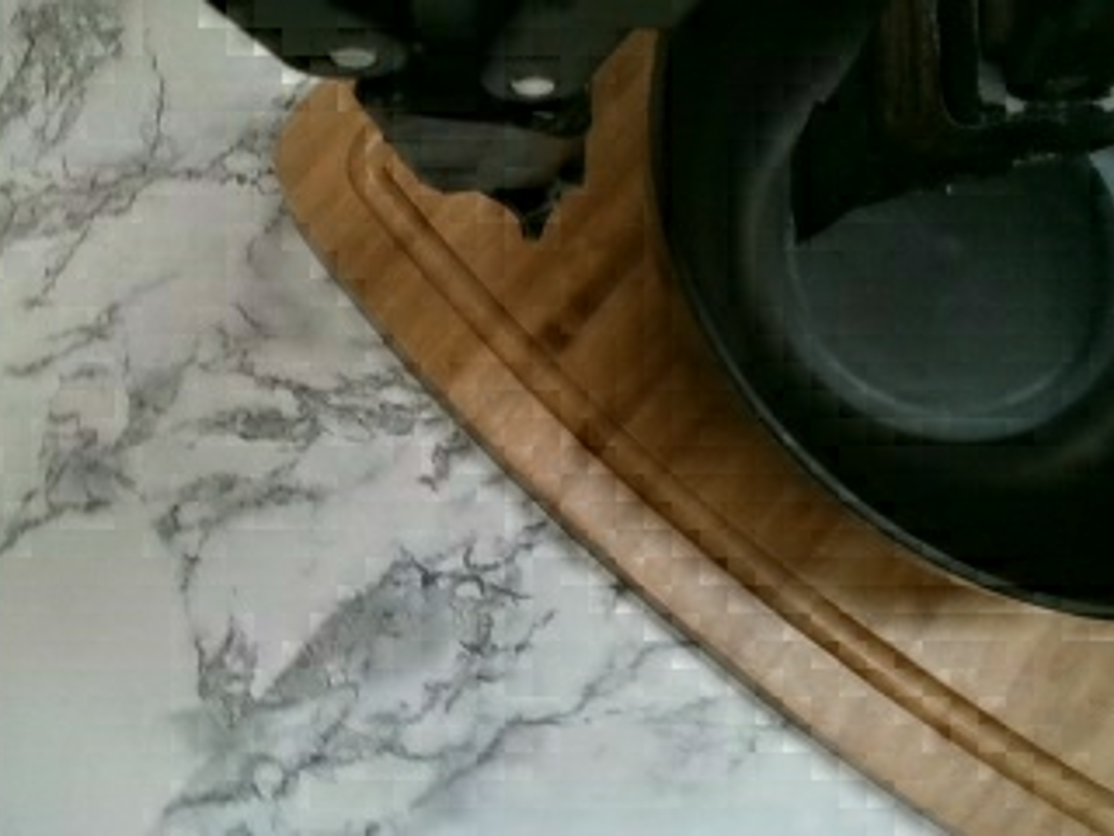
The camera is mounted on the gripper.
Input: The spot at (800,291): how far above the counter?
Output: Its height is 1.9 centimetres.
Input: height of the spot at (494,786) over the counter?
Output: Its height is 0.0 centimetres.
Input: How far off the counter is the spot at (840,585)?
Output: Its height is 1.7 centimetres.
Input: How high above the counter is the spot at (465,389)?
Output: Its height is 1.9 centimetres.
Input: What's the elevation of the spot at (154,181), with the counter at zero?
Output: Its height is 0.0 centimetres.
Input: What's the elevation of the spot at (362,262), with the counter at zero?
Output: Its height is 2.0 centimetres.
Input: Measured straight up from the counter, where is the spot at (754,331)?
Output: It's 2.2 centimetres up.
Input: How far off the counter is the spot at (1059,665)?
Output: It's 1.6 centimetres up.
